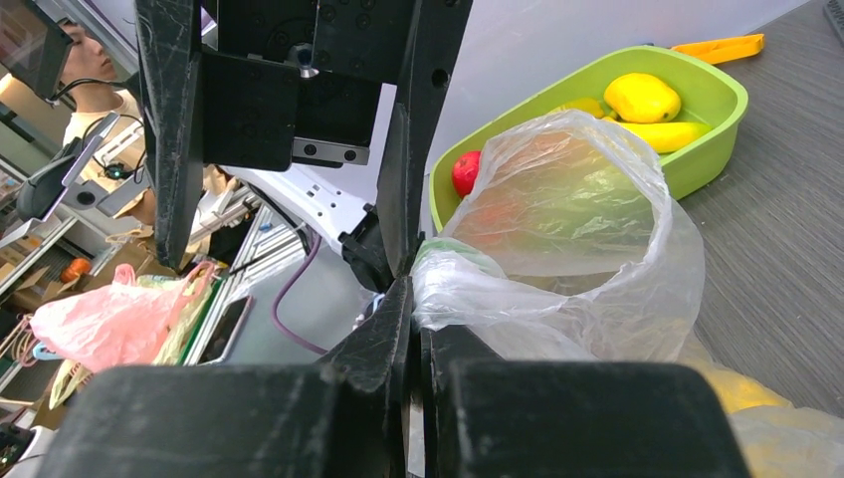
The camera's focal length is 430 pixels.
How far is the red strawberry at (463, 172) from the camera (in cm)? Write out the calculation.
Actual size ≈ 6.4 cm
Opposite edges: (457, 193), (471, 151)
Size in the image = √((471 − 457)² + (193 − 151)²) = 44 px
Depth = focal length × actual size / size in the image = 430 × 6.4 / 44 = 62.5 cm
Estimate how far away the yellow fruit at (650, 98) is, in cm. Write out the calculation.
Actual size ≈ 10.0 cm
Opposite edges: (604, 98), (679, 98)
Size in the image = 679 − 604 = 75 px
Depth = focal length × actual size / size in the image = 430 × 10.0 / 75 = 57.3 cm
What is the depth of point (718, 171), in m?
0.451
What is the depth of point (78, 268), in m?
3.416
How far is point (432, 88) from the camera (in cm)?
17.3
